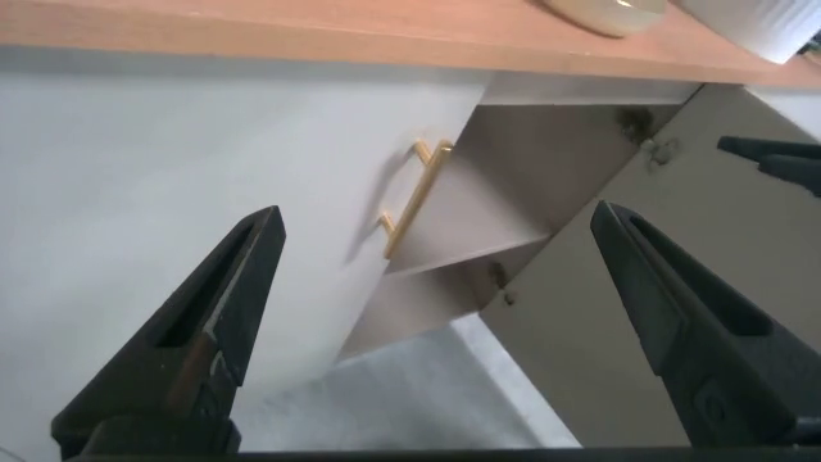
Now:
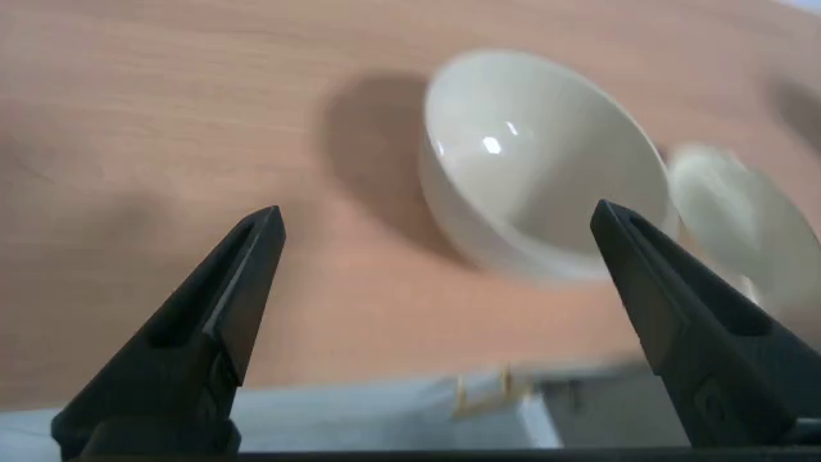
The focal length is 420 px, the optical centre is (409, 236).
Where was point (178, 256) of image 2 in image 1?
out of view
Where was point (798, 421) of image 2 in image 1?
on the gripper
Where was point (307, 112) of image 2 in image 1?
out of view
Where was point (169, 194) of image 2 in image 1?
out of view
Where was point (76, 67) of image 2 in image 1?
out of view
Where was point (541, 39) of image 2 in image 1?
out of view
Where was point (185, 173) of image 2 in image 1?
out of view
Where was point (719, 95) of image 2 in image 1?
out of view
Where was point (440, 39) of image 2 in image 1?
out of view
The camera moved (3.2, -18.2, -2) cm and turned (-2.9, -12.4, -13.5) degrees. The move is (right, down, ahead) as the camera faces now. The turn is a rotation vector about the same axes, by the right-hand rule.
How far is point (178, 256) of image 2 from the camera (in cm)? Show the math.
Match in image 1: out of view, so can't triangulate
Depth by eye ≈ 18.2 cm
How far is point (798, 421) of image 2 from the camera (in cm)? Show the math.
Match in image 1: it moves with the camera, so can't triangulate
Depth by eye ≈ 6.0 cm
